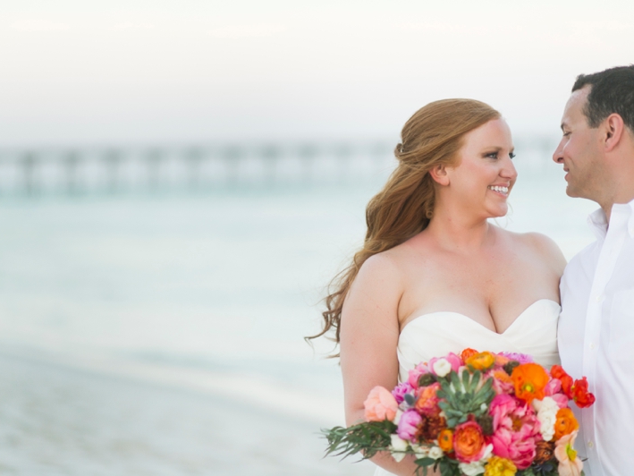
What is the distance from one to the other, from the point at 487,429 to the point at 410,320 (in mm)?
2060

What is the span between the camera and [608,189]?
7.23 m

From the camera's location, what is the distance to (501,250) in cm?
854

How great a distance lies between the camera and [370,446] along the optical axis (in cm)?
605

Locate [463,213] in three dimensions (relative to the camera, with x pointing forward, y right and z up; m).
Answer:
(8.36, 0.79, 0.13)

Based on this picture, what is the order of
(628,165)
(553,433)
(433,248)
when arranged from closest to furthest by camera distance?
(553,433), (628,165), (433,248)

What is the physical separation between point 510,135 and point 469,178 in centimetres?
36

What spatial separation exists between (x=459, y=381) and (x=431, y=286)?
2.13 m

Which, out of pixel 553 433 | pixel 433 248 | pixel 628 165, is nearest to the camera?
pixel 553 433

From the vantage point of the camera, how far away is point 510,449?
5598 mm

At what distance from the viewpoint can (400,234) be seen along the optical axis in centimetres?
875

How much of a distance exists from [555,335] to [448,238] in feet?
3.53

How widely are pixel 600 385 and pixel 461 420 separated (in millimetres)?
1174

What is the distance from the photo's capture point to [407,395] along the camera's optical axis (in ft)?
19.3

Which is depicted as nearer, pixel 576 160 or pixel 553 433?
pixel 553 433

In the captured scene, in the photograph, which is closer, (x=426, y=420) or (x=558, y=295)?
(x=426, y=420)

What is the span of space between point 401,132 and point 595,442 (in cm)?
262

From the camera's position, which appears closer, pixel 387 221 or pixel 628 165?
pixel 628 165

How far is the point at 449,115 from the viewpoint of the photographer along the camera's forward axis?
808cm

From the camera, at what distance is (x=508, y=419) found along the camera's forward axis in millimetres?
5594

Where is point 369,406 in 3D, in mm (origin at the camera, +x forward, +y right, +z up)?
(6091, 207, -660)

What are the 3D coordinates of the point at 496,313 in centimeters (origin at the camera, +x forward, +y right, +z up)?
(785, 91, -38)

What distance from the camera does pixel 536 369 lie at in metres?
5.88
